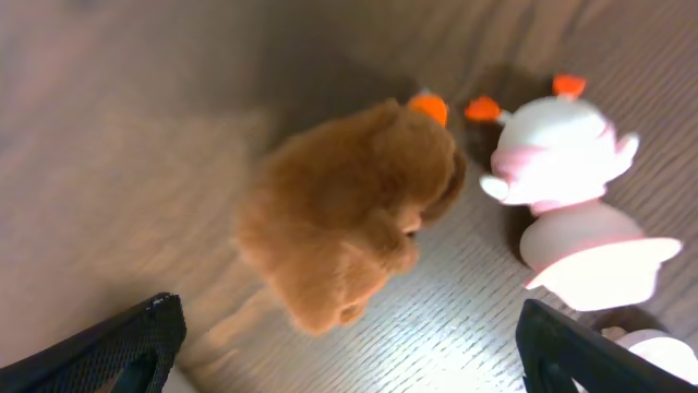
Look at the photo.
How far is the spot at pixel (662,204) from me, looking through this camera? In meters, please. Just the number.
0.193

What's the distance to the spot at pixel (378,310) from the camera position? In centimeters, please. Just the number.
22.3

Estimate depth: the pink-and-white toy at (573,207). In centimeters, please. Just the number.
16.7

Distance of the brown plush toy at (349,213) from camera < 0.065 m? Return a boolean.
false

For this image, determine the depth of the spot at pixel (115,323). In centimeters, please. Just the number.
7.6

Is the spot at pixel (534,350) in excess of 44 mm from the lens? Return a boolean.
true

